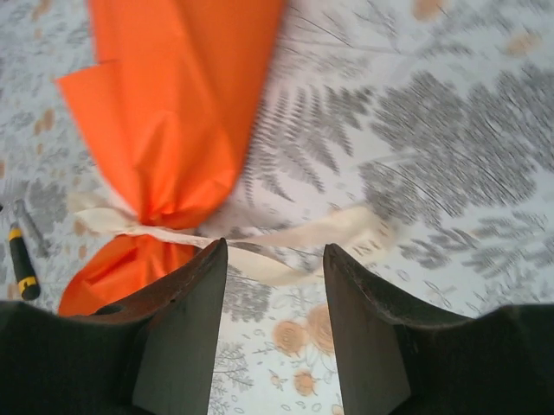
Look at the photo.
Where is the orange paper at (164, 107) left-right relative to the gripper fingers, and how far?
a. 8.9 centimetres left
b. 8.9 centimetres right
a
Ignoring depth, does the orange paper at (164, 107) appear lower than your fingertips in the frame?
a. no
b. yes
a
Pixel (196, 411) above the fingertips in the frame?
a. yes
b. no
b
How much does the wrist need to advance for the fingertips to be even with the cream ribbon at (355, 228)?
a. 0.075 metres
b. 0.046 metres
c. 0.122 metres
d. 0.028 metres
a
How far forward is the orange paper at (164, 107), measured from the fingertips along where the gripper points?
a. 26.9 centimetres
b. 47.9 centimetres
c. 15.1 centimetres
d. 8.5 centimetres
c
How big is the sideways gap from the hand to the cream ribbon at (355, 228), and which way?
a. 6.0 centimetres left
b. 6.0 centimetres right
b
